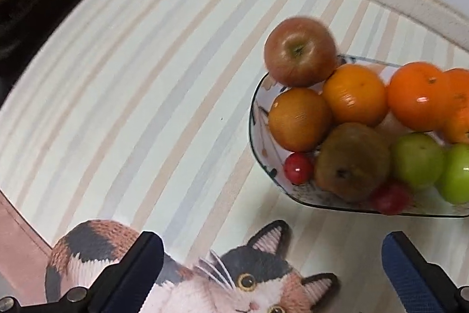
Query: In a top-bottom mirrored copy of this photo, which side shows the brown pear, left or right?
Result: right
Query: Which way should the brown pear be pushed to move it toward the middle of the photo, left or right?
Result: left
